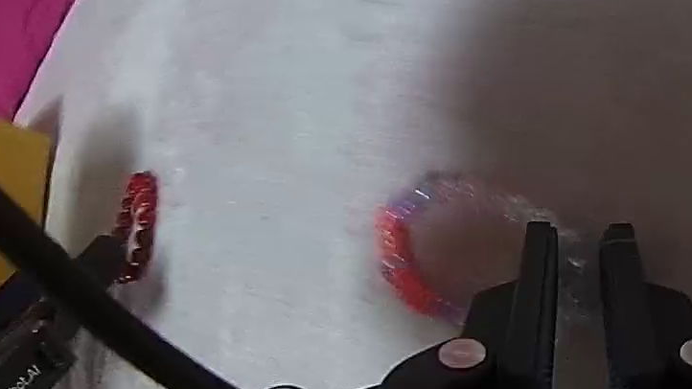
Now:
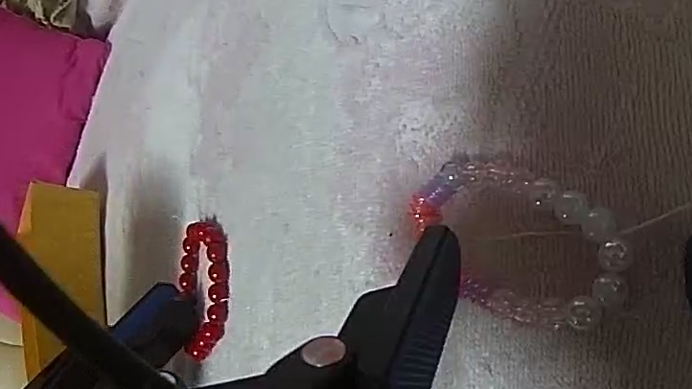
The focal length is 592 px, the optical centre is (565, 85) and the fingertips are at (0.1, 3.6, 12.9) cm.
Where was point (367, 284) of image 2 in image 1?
[359, 296]
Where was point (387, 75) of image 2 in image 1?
[406, 80]
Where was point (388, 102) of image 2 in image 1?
[403, 110]
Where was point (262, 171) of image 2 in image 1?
[246, 154]
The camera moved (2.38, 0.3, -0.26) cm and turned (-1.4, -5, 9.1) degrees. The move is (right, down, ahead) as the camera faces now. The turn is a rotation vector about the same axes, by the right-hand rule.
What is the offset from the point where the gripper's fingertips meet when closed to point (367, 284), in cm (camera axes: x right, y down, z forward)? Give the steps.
Match in image 1: (359, 296)
Lens distortion: significant, but it mostly cancels in the depth
With the camera's turn undone = (359, 296) rotated by (1.4, 5, -9.1) degrees = (450, 300)
Shift in x = 450 - 367 = 83 px
Pixels from centre = 450 - 565 = -115 px
Depth = (focal length * move right - pixels from centre * move ahead) / shift = (592 * 2.38 - (-115) * (-0.26)) / 83 = (1408.96 - 29.9) / 83 = 1379.06 / 83 = 16.6 cm
Right of the camera ~ -6.0 cm
Down from the camera ~ 6.1 cm
Offset = (right, down, depth) - fingertips = (-6.0, 6.1, 16.6) - (0.1, 3.6, 12.9) = (-6.1, 2.5, 3.7) cm
If I closed now, would that point be between the fingertips? no
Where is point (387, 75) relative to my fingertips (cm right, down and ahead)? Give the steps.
Match in image 1: (406, 80)
Lens distortion: small
With the camera's turn undone = (406, 80) rotated by (1.4, 5, -9.1) degrees = (460, 87)
Shift in x = 460 - 387 = 73 px
Pixels from centre = 460 - 565 = -105 px
Depth = (focal length * move right - pixels from centre * move ahead) / shift = (592 * 2.38 - (-105) * (-0.26)) / 73 = (1408.96 - 27.3) / 73 = 1381.66 / 73 = 18.9 cm
Right of the camera ~ -5.9 cm
Down from the camera ~ -0.3 cm
Offset = (right, down, depth) - fingertips = (-5.9, -0.3, 18.9) - (0.1, 3.6, 12.9) = (-6.0, -3.9, 6.0) cm
If I closed now, would that point be between the fingertips? no
